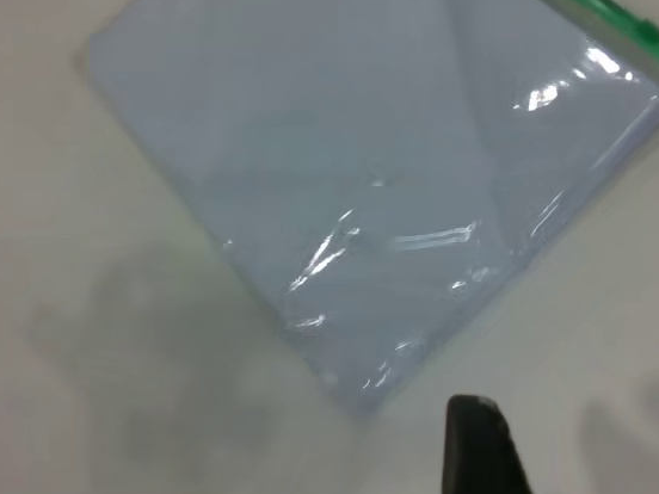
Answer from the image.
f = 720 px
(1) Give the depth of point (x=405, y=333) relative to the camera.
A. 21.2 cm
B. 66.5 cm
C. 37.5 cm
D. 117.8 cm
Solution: C
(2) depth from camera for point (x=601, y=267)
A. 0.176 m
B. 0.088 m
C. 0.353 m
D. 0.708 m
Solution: C
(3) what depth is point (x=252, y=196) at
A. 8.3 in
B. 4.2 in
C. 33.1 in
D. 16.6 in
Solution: D
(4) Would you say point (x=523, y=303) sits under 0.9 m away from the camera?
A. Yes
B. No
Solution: A
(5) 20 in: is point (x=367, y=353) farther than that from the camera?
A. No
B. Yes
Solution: A
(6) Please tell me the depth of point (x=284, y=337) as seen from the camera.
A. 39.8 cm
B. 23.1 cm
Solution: A
